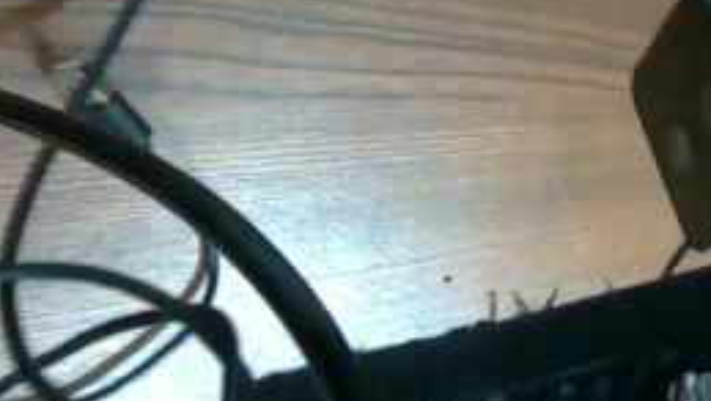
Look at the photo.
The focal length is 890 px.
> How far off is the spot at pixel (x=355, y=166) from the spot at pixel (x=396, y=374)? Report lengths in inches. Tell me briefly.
About 8.1 inches.
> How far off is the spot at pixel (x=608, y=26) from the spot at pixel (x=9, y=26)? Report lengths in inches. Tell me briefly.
About 10.5 inches.
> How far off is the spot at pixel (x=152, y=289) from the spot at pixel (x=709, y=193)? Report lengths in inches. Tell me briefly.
About 7.2 inches.
